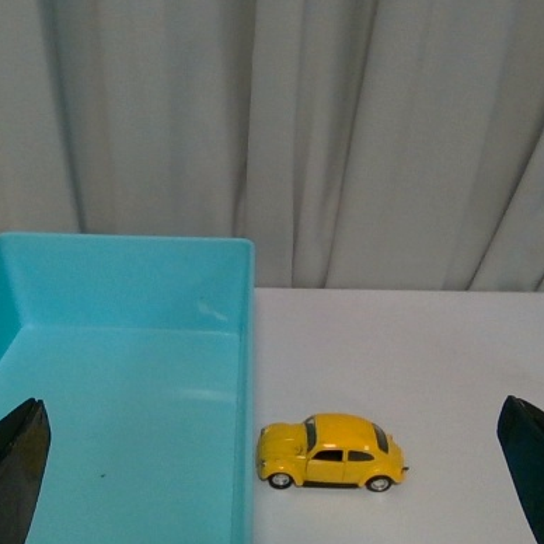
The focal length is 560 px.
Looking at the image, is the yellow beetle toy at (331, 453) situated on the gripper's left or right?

Right.

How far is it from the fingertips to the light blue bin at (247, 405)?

235 millimeters.

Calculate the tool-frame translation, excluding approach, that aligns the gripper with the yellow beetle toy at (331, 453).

70 millimeters right / 219 millimeters down.

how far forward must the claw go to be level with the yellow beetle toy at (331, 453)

194 millimeters.

